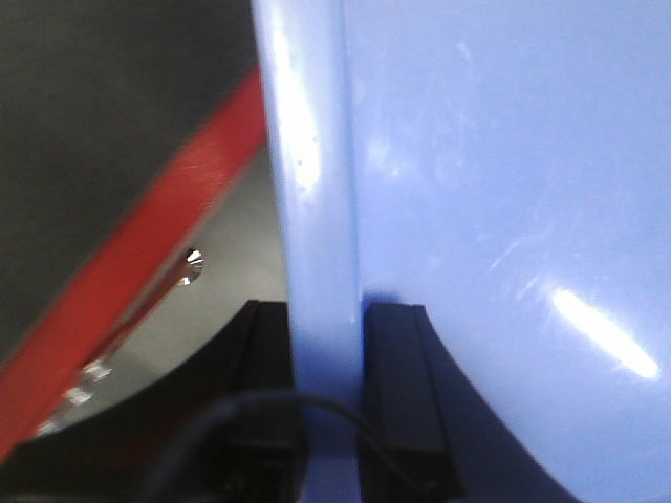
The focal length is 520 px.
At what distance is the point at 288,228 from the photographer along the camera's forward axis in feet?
0.285

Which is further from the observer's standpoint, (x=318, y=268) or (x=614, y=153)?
(x=614, y=153)

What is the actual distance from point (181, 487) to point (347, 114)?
0.056 metres

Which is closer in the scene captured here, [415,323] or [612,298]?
[415,323]

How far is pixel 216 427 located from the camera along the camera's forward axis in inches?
2.85

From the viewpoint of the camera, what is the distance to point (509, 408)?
14.0 cm

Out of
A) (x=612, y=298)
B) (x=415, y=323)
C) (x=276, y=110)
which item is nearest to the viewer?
(x=276, y=110)

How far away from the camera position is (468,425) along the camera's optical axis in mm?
74

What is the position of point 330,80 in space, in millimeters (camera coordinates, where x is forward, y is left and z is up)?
(78, -1, 22)

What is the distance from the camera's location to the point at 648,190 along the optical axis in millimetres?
127

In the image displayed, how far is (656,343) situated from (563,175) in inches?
2.10

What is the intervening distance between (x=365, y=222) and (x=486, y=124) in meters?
0.036

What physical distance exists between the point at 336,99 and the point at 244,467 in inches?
2.24

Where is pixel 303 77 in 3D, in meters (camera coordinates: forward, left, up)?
(0.077, 0.003, 0.022)

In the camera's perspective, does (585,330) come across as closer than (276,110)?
No

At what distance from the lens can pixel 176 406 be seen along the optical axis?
0.244 feet

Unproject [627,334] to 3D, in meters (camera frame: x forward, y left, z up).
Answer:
(0.135, -0.079, -0.027)

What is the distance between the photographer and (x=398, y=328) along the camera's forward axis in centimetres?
10.2

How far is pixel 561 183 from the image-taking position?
4.86 inches

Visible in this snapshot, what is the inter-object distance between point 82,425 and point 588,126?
0.119m

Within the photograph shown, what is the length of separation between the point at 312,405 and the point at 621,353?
0.091 meters

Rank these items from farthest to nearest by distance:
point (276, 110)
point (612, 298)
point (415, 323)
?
point (612, 298), point (415, 323), point (276, 110)

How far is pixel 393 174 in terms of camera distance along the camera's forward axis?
0.122 m
